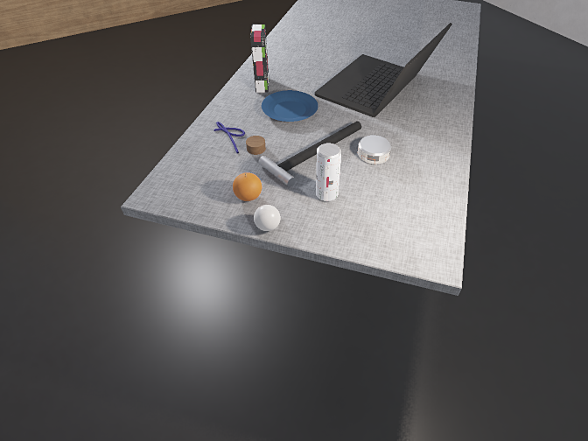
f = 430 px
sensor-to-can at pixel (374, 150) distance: 1.07 meters.
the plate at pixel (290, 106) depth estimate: 1.27 meters.
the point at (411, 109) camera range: 1.26 meters.
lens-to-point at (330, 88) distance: 1.32 meters.
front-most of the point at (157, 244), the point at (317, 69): The point at (317, 69).
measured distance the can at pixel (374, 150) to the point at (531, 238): 1.14 meters.
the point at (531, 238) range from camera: 1.80 meters.
